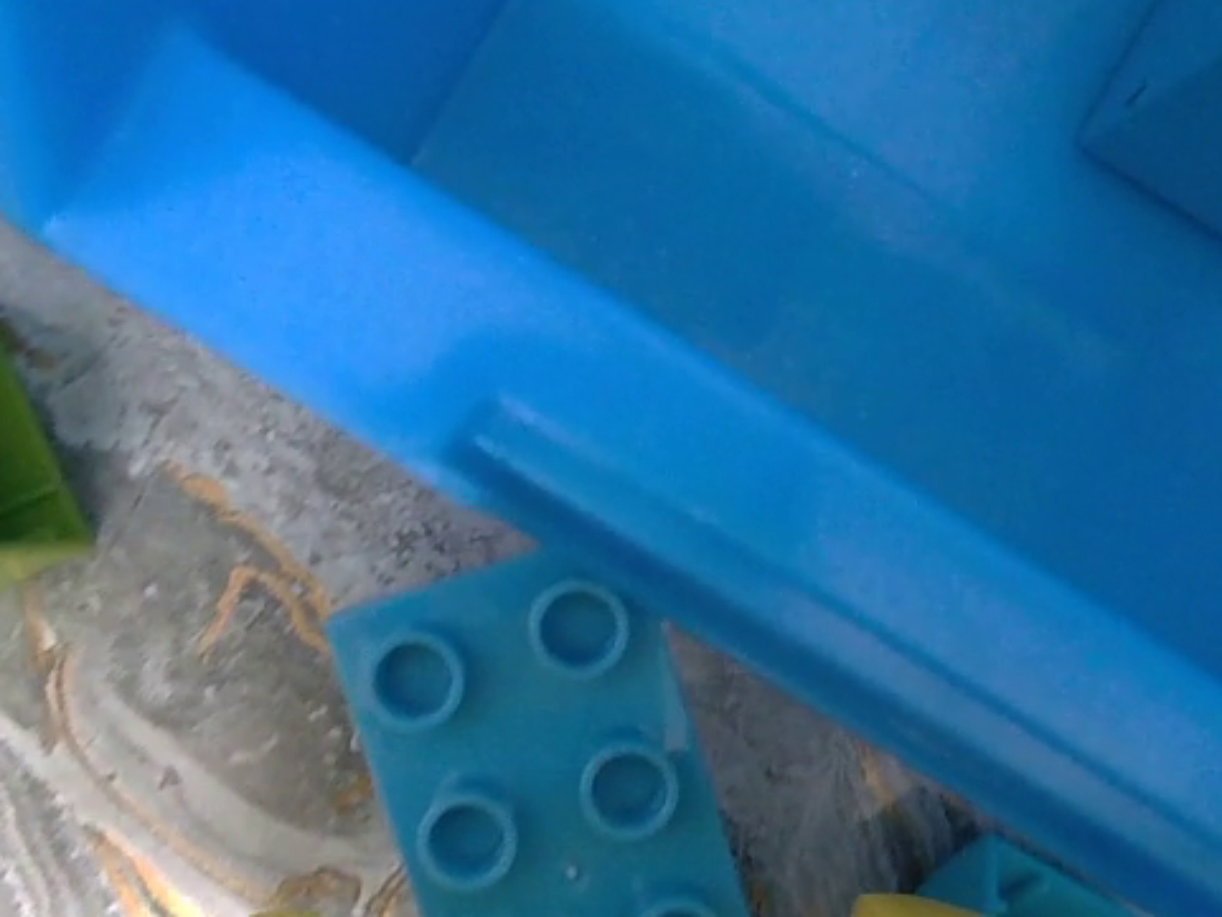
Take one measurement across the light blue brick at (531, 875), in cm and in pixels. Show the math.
Actual span ≈ 3.0 cm
Edges: (420, 911), (716, 818)
Span in the image = √((716 − 420)² + (911 − 818)²) = 310 px
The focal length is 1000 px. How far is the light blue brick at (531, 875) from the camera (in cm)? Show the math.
Distance = focal length × actual span ÷ span in the image = 1000 × 3.0 ÷ 310 = 9.7 cm
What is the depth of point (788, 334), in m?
0.112
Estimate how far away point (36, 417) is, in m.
0.111
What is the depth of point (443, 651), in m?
0.093
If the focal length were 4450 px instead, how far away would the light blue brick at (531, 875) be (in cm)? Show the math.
Distance = focal length × actual span ÷ span in the image = 4450 × 3.0 ÷ 310 = 43.1 cm
